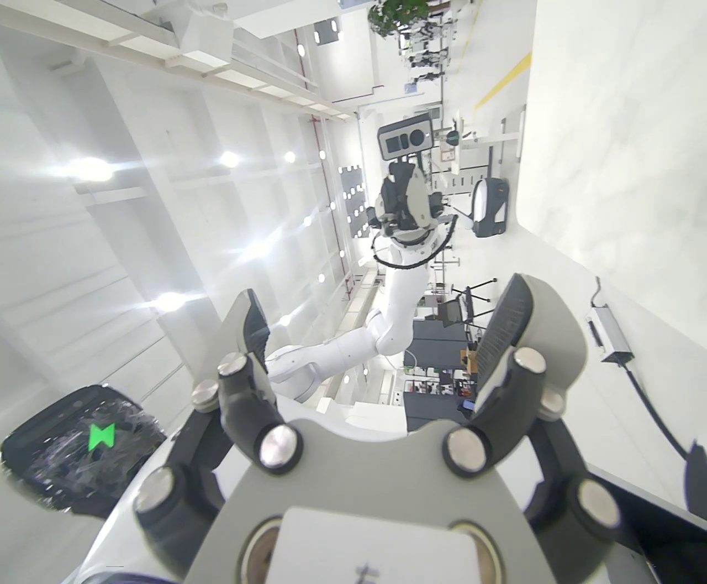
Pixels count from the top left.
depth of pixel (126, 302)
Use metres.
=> 3.15 metres or so.
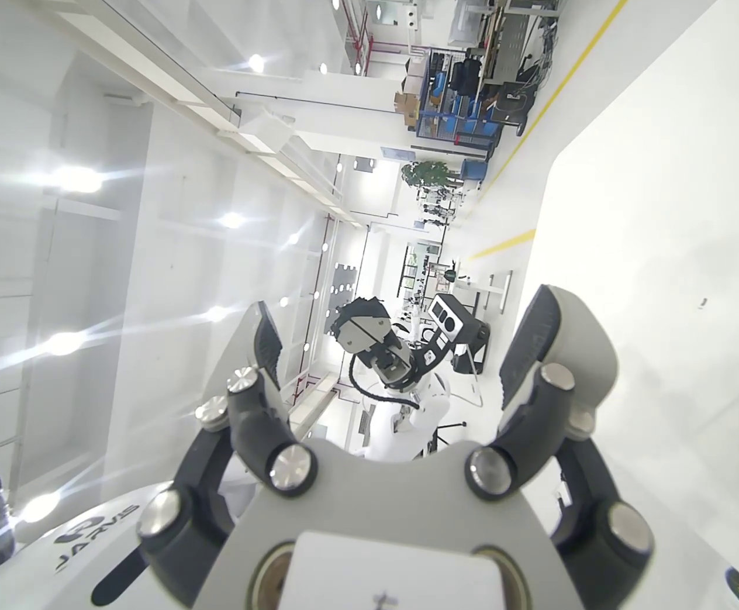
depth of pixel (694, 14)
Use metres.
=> 0.90 metres or so.
